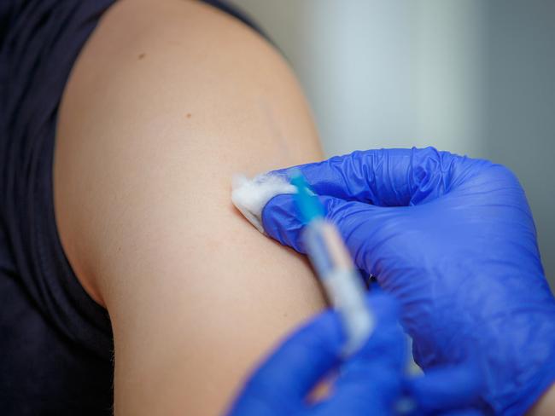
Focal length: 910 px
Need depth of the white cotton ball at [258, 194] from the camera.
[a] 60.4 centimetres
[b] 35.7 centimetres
[b] 35.7 centimetres
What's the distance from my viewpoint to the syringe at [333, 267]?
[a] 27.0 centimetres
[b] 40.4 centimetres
[a] 27.0 centimetres
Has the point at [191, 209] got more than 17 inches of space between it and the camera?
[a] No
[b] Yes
[a] No
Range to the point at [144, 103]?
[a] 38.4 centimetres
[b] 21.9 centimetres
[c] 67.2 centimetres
[a] 38.4 centimetres
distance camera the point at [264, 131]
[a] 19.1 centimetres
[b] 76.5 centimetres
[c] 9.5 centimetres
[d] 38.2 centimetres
[d] 38.2 centimetres
